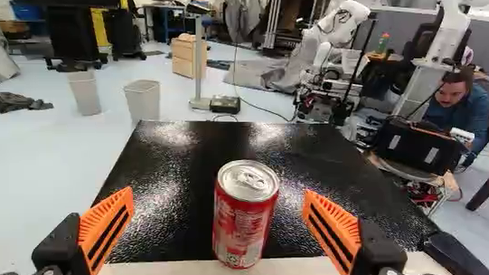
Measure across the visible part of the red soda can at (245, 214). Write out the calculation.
Physical size: about 5.3 cm
Opposite edges: (214, 207), (270, 221)
Size in pixels = sqrt((270 - 214)^2 + (221 - 207)^2) = 58 px
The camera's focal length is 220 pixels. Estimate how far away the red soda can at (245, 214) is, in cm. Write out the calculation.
Distance from the camera = focal length * physical size / size in pixels = 220 * 5.3 / 58 = 20.1 cm
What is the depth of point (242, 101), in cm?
281.6
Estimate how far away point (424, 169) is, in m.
1.052
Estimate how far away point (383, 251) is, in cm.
11.0
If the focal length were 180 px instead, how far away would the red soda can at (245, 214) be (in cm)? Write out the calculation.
Distance from the camera = focal length * physical size / size in pixels = 180 * 5.3 / 58 = 16.4 cm
